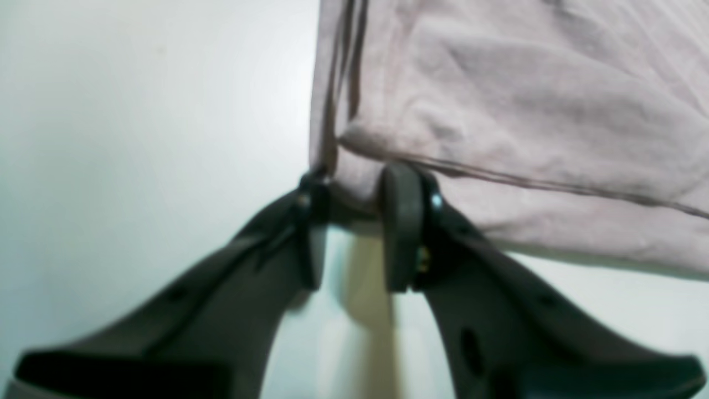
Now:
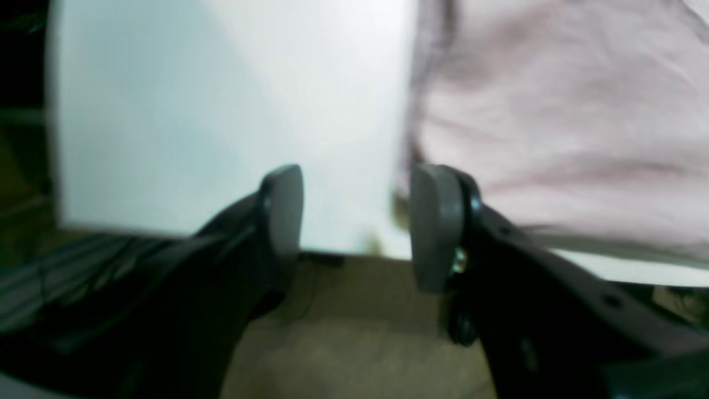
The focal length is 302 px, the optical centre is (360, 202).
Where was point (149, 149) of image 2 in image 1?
out of view
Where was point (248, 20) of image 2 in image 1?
out of view
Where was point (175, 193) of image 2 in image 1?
out of view
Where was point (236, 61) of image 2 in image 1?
out of view
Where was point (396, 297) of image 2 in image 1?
out of view
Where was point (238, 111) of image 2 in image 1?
out of view
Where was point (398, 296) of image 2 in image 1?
out of view
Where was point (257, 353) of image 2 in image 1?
out of view
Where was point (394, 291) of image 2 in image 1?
out of view
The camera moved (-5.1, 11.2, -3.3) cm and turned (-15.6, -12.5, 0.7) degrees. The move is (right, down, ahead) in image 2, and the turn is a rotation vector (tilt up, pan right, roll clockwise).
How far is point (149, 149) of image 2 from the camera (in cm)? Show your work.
Same point in image 1: out of view, so can't triangulate
Estimated depth ≈ 16.3 cm
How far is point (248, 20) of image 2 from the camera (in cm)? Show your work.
Same point in image 1: out of view, so can't triangulate
Estimated depth ≈ 15.2 cm
